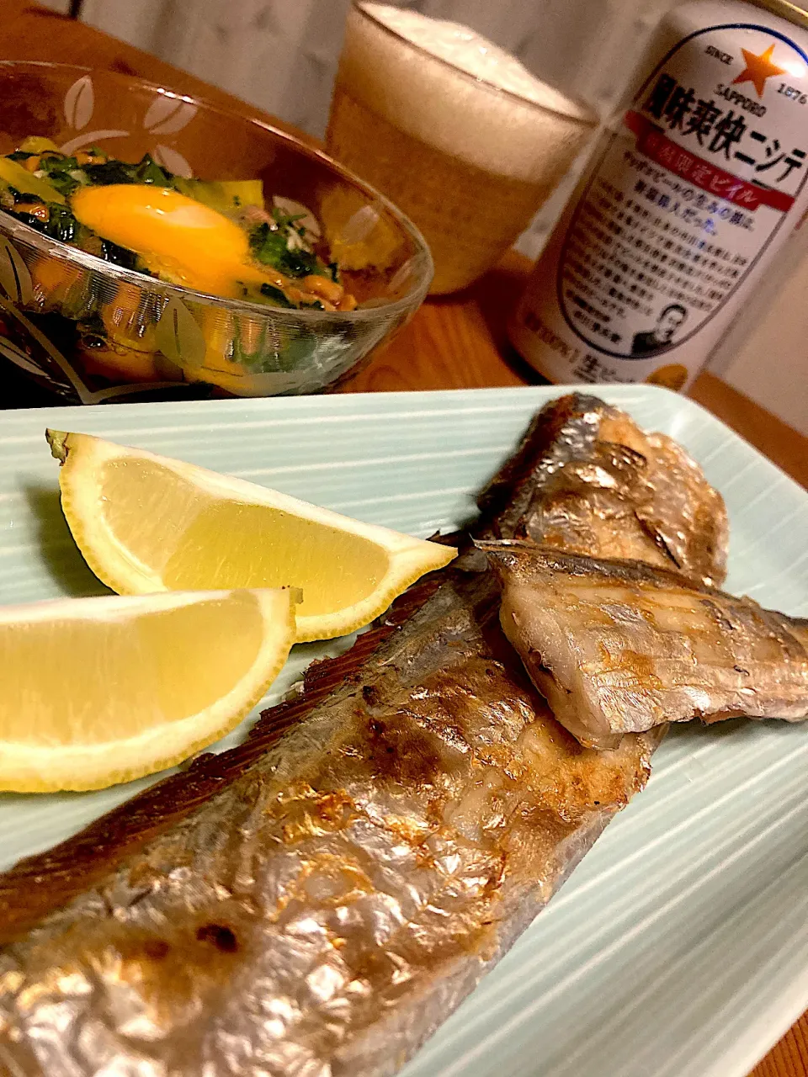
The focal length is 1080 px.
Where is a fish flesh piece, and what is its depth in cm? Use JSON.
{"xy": [608, 492], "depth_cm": 24.7}
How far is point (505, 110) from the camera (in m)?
0.289
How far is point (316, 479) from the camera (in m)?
0.225
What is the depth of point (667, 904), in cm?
19.3
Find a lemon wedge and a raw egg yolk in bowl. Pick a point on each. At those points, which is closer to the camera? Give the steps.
Lemon wedge: pixel (229, 538), depth: about 19.5 cm
Raw egg yolk in bowl: pixel (173, 237), depth: about 23.6 cm
Compare the depths: 19.5 < 23.6
Answer: lemon wedge
